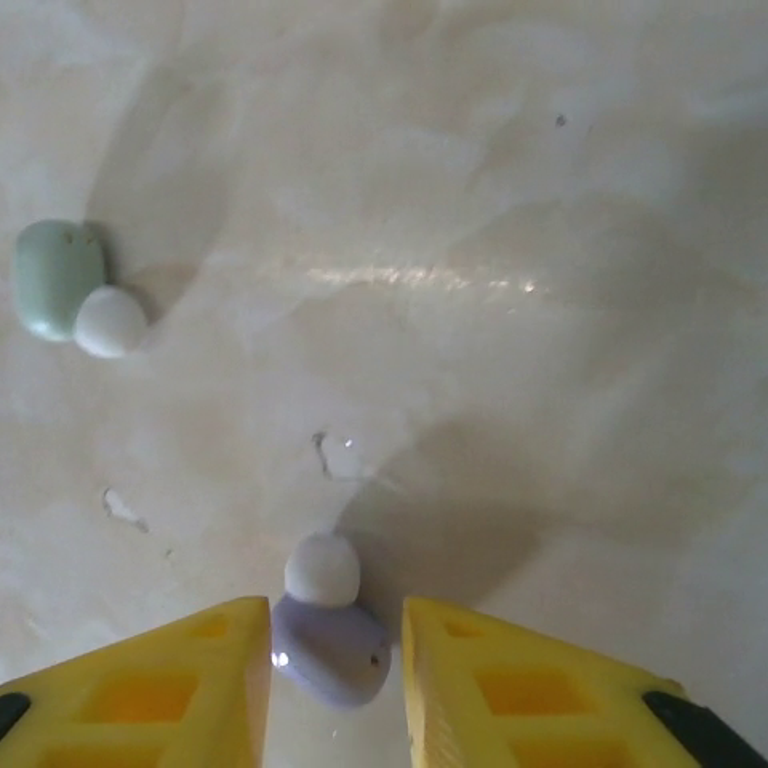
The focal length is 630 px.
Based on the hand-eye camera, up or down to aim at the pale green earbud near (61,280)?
up
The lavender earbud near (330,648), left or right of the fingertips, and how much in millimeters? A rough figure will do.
1 mm left
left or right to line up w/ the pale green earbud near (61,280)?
left
